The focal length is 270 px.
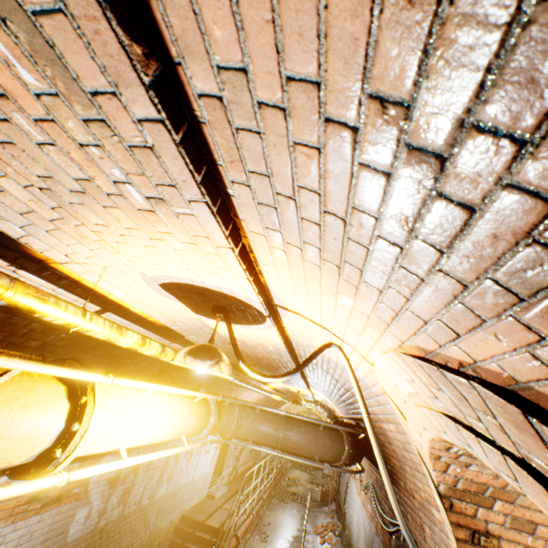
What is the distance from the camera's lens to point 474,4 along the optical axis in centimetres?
34

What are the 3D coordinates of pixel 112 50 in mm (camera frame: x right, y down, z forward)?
(-344, -476, 584)

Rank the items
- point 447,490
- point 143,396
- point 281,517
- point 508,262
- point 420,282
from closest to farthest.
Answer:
1. point 508,262
2. point 420,282
3. point 447,490
4. point 143,396
5. point 281,517

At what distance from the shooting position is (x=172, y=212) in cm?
111

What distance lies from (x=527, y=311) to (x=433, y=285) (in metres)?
0.22

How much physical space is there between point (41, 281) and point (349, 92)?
2.39 m

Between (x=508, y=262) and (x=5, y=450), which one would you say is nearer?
(x=508, y=262)

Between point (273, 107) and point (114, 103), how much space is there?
1.35ft

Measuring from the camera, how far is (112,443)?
1.82m

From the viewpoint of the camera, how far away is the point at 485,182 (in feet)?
1.60

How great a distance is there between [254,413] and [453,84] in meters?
4.28

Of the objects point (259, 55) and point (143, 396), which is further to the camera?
point (143, 396)

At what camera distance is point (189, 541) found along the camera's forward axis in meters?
6.75

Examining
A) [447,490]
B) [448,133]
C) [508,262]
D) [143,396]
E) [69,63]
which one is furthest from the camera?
[143,396]

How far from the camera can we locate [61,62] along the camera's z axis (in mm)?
636

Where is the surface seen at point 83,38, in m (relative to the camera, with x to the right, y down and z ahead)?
(-0.40, -0.49, 0.58)

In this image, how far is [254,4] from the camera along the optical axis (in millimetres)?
499

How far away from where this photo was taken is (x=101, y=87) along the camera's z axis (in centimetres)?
67

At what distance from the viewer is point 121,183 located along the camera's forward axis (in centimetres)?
101

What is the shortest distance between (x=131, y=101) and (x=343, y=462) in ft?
15.0

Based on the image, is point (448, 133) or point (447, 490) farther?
point (447, 490)

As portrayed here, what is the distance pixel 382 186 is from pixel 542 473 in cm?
97

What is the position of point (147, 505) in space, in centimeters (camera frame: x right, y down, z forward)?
(-260, 477, 565)
